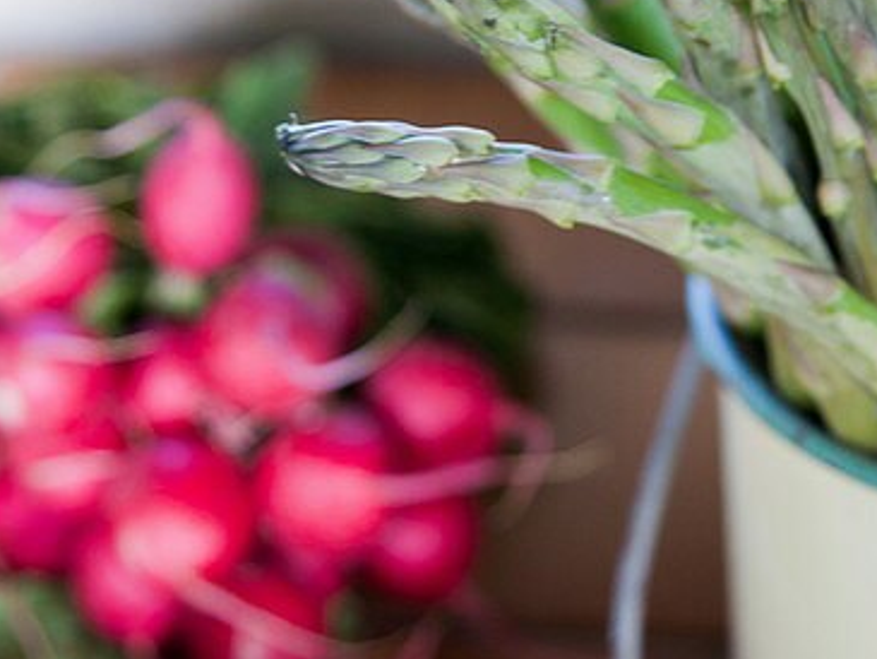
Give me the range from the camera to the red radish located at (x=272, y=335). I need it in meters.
0.687m

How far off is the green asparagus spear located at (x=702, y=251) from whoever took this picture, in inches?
21.3in

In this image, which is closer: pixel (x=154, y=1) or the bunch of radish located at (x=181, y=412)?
the bunch of radish located at (x=181, y=412)

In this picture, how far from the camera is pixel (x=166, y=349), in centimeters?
69.9cm

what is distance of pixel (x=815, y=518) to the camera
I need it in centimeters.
58.4cm

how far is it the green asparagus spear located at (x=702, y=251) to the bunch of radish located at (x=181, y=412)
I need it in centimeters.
18.3cm

